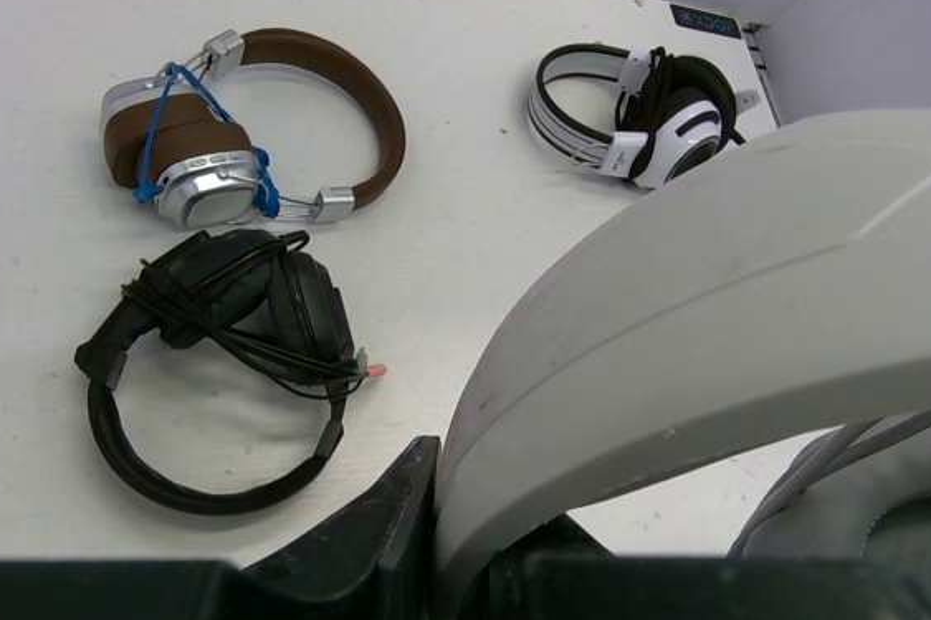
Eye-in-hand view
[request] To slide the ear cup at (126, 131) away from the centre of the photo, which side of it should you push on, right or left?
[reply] right
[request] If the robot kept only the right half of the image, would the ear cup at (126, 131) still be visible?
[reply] no
